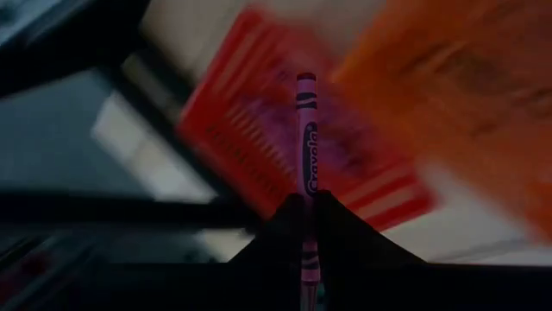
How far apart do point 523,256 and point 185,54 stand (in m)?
0.321

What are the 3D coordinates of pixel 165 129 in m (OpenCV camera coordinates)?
(-0.119, -0.029, 0.296)

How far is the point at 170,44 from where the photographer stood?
0.250m

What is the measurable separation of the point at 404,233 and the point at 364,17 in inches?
7.12

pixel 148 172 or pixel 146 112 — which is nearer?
pixel 146 112

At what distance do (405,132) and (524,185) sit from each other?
9.1cm

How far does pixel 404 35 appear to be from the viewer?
169 millimetres

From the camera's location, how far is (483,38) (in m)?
0.154

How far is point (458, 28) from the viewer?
15.6cm

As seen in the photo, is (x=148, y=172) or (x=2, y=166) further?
(x=2, y=166)

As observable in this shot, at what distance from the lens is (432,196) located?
17.1 centimetres

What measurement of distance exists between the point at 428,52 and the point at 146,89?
0.250 m

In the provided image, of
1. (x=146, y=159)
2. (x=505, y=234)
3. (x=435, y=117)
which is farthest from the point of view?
(x=146, y=159)

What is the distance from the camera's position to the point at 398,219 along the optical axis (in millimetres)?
195

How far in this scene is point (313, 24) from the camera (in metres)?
0.190

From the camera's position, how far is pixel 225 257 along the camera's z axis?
1.261 ft

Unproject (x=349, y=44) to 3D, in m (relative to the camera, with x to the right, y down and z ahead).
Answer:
(0.048, -0.075, 0.187)

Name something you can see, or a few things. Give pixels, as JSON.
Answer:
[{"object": "purple crayon", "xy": [307, 130]}]
